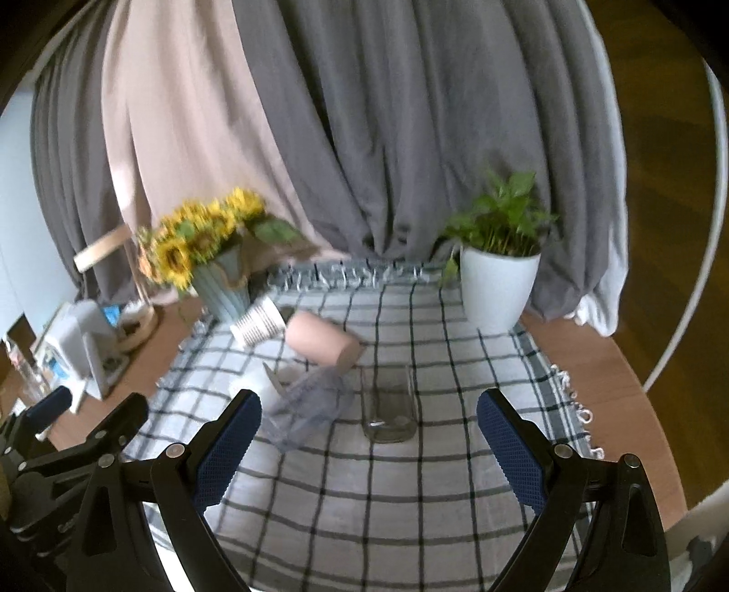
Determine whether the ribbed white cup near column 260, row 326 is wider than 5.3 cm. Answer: yes
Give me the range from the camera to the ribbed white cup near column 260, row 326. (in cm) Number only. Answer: 48.6
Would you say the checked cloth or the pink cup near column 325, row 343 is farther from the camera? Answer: pink cup
